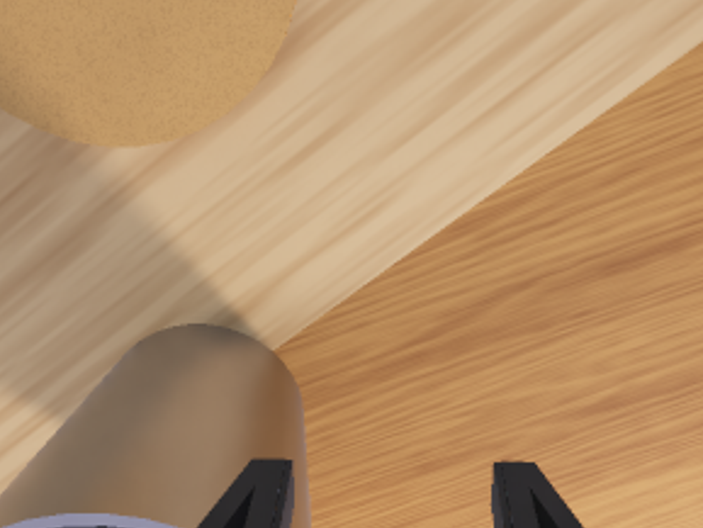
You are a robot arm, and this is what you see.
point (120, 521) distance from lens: 0.184 meters
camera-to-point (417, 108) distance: 0.262 meters
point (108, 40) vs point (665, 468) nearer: Point (108, 40)
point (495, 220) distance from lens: 0.273 meters
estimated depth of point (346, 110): 0.263 meters
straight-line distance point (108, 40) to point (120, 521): 0.129 meters
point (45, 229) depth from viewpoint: 0.280 meters
